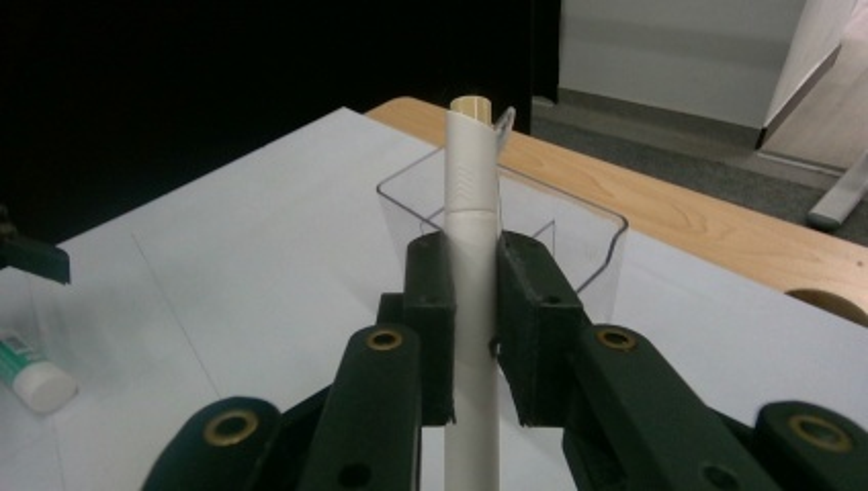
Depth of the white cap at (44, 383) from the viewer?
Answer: 29.3 centimeters.
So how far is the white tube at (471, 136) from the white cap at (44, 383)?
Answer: 35.2 centimeters.
